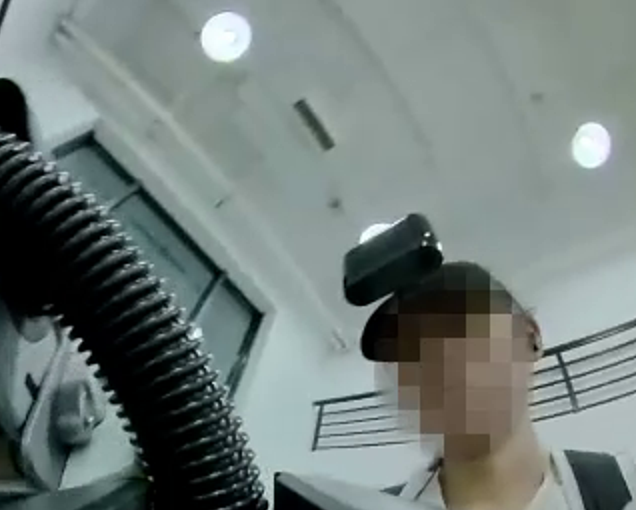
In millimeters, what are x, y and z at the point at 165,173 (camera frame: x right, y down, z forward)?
(-1904, -1159, 3673)

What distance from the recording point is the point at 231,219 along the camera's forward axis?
4.158 meters

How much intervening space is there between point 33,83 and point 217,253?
10.550ft

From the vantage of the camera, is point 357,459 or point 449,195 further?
point 449,195

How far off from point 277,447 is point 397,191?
390.6 centimetres

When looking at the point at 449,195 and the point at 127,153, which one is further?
the point at 449,195

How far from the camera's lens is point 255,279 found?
4.399 m

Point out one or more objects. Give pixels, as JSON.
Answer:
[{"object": "hose", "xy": [177, 423]}]

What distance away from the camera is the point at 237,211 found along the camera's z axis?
4.094 meters

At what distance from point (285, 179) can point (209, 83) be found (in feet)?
5.228

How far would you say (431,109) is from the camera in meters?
4.103

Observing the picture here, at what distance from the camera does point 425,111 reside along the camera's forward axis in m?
4.126

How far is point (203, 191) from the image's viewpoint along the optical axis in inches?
154.74

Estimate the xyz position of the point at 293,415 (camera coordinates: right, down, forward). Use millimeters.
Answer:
(-248, 2196, 3861)

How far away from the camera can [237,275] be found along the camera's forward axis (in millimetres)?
4344

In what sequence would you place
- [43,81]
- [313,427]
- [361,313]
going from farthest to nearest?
1. [361,313]
2. [313,427]
3. [43,81]

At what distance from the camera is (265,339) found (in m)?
4.112

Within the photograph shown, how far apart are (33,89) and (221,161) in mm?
2527
